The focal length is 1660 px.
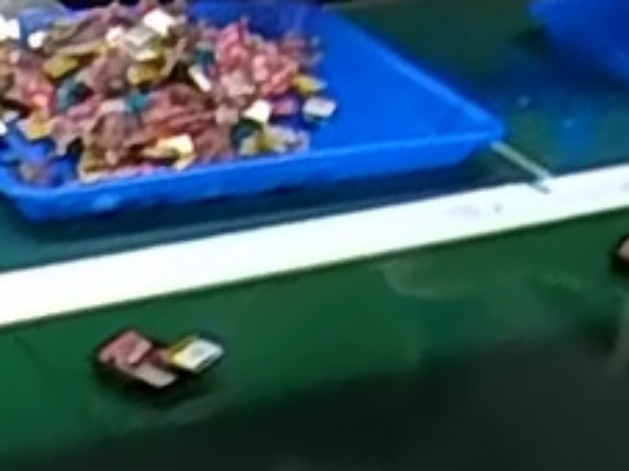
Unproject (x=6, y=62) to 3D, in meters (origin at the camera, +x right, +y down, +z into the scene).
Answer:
(-0.182, -0.104, 0.975)

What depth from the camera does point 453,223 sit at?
0.96m

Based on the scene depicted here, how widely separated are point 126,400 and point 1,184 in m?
0.17

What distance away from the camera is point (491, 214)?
0.96 metres

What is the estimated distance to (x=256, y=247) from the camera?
907 millimetres

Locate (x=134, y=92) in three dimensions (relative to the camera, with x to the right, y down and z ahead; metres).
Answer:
(-0.106, -0.084, 0.973)

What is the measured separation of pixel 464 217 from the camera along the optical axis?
3.163 ft

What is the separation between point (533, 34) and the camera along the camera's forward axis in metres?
1.24

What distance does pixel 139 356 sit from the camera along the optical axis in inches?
30.40

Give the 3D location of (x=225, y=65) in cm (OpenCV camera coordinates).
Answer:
(-5.5, -10.6, 103.4)

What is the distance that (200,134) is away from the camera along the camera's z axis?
0.95 metres

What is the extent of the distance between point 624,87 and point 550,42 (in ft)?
0.27

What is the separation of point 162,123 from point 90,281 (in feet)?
0.48

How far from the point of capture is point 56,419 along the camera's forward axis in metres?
0.74

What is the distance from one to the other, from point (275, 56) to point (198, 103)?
127 millimetres

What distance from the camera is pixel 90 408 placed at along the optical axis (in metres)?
0.75
